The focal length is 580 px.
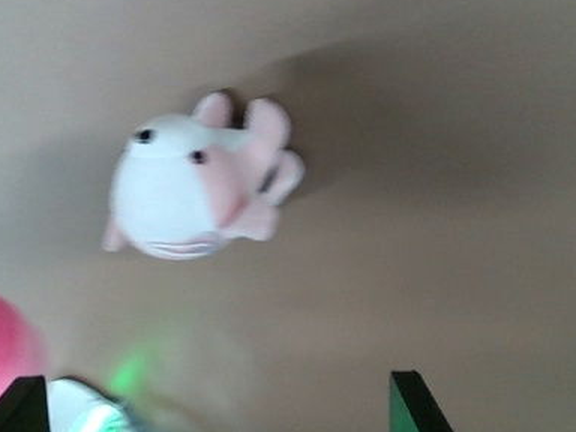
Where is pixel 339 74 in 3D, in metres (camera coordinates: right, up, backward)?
(0.042, 0.117, -0.475)

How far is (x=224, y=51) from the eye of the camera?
50.1 cm

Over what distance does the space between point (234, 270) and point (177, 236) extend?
27.0 cm

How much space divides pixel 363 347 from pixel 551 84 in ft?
1.229

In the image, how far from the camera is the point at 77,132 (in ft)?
2.089

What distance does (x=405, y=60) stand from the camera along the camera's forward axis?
44.7 centimetres

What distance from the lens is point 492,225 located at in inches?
20.27

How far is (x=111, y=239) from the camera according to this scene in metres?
0.481

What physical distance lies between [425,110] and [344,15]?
0.100m

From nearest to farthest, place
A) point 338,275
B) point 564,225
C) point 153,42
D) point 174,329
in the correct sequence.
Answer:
point 564,225, point 153,42, point 338,275, point 174,329

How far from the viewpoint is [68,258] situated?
2.645 ft

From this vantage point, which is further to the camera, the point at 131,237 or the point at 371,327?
the point at 371,327

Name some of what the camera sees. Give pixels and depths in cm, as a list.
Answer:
- pale plush [195, 183]: 41.7 cm

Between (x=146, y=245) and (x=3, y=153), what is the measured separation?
39.0 centimetres

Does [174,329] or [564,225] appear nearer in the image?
[564,225]

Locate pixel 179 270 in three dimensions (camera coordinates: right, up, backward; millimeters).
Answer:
(-136, -67, -725)

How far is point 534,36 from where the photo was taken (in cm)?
40.1

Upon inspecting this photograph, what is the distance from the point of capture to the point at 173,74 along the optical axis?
536 mm
